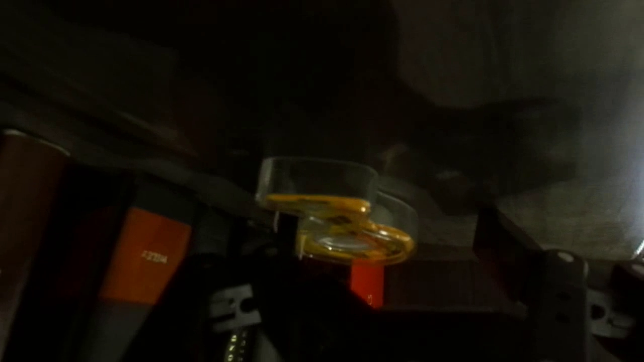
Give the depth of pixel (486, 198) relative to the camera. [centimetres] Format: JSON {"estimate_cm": 14.5}
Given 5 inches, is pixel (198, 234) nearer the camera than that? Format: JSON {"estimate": false}
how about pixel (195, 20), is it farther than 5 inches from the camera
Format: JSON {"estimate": false}
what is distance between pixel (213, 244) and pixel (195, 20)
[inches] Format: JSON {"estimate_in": 5.3}
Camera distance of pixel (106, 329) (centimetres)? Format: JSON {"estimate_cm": 14.2}
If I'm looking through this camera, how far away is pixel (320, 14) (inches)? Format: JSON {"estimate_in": 2.9}
